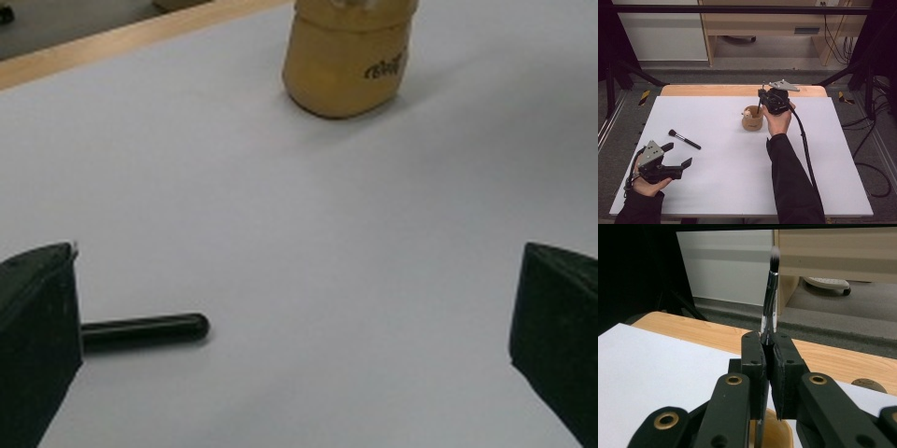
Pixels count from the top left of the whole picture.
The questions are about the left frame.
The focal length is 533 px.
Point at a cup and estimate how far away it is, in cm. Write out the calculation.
Location: (353, 40)
Endpoints: (294, 23), (407, 43)
Apparent span = √((407 - 294)² + (43 - 23)²) = 115 px
Actual span ≈ 7.3 cm
Depth = focal length × actual span / apparent span = 533 × 7.3 / 115 = 33.8 cm
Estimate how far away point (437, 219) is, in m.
0.285
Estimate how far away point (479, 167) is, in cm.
31.7
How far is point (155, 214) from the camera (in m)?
0.290
